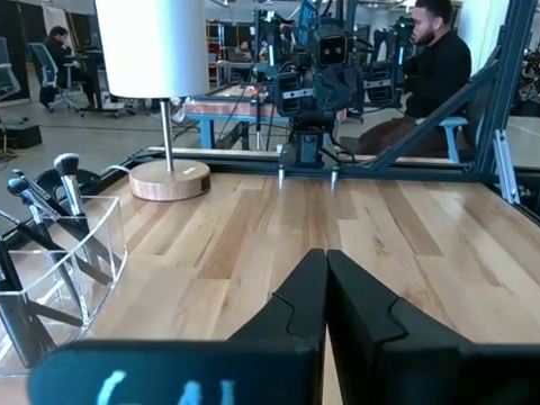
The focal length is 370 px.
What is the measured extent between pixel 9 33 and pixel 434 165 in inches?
193.76

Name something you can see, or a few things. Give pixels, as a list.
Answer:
- person (437, 62)

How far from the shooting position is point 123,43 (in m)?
0.527

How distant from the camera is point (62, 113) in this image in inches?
197.85

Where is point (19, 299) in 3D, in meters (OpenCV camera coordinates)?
(-0.190, 0.074, 0.289)

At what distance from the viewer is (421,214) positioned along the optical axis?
57.1 centimetres

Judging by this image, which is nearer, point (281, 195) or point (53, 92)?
point (281, 195)

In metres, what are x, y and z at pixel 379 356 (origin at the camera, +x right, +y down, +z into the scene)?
(0.018, 0.026, 0.059)

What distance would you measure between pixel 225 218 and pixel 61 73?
4902mm

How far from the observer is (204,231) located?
524 mm

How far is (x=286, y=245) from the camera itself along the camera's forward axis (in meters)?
0.484

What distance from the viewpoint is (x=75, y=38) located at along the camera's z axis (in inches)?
178.01

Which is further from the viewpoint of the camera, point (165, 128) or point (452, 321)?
point (165, 128)

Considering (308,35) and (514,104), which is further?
(514,104)

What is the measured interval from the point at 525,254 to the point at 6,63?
5.090 meters

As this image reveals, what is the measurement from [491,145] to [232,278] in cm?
58.1

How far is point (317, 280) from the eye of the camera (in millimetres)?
82

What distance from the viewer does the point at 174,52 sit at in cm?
54.0
